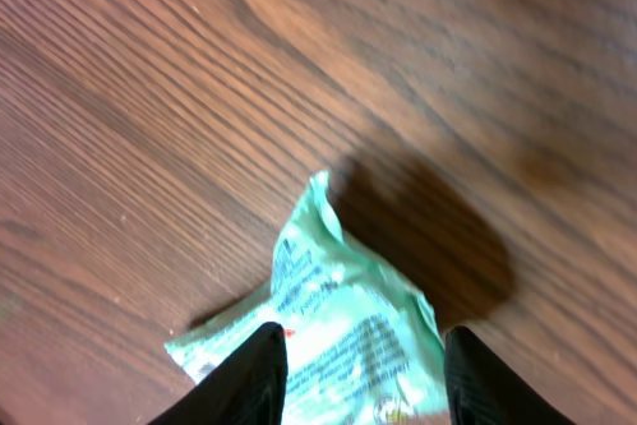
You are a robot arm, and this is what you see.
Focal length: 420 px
**Question:** Do you know how far the fingertips are from the teal packet? Roughly is fine.
**Answer:** 0.03 m

